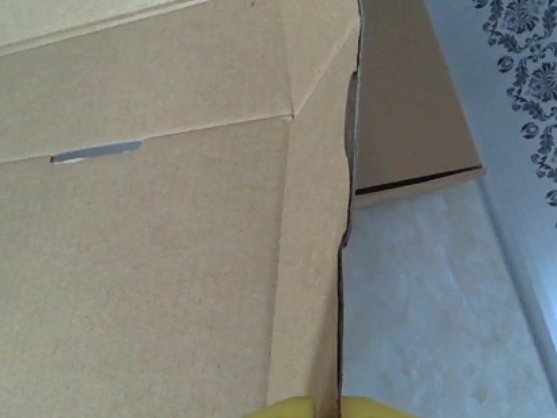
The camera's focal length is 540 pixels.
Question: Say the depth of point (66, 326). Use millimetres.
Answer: 168 mm

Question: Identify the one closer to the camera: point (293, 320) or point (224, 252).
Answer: point (293, 320)

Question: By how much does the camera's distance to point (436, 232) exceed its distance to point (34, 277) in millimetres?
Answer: 211 mm

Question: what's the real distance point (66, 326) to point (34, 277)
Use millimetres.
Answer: 24 mm

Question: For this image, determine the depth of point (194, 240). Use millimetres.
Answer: 162 mm

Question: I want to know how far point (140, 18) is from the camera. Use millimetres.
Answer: 212 mm

